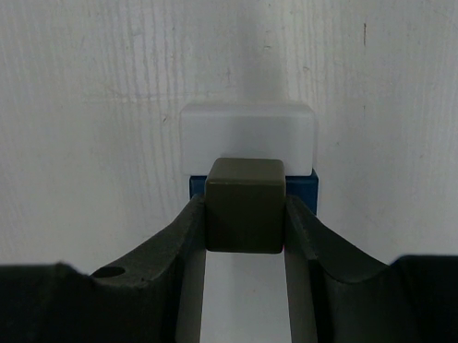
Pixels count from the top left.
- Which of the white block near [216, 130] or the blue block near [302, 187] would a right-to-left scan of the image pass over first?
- the blue block
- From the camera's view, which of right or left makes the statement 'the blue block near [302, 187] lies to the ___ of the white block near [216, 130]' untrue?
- left
